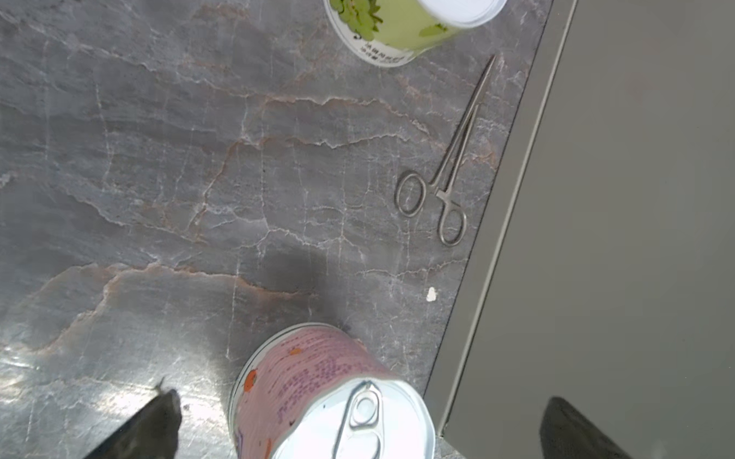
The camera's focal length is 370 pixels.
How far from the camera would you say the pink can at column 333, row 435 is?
0.138 metres
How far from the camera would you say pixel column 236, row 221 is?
0.173 metres
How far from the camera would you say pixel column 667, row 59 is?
0.197 metres
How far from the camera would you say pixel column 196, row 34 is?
0.157 metres
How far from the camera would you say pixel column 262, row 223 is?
0.179 metres
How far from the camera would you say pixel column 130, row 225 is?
0.151 metres
